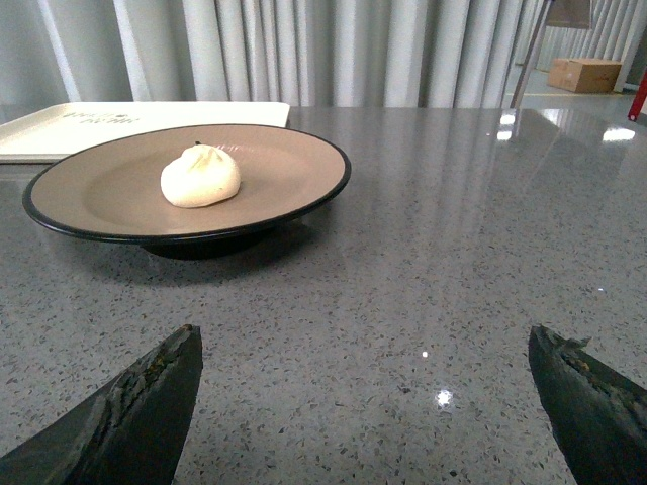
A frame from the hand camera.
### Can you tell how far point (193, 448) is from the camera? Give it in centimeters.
It's about 16.1cm away.

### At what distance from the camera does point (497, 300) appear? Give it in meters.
The camera is 0.242m from point (497, 300).

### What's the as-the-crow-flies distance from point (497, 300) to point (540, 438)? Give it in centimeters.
They're about 9.2cm apart.

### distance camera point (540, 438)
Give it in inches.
I'd say 6.5in.

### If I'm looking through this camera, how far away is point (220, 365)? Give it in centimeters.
I'd say 19.8cm.

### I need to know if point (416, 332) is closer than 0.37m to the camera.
yes

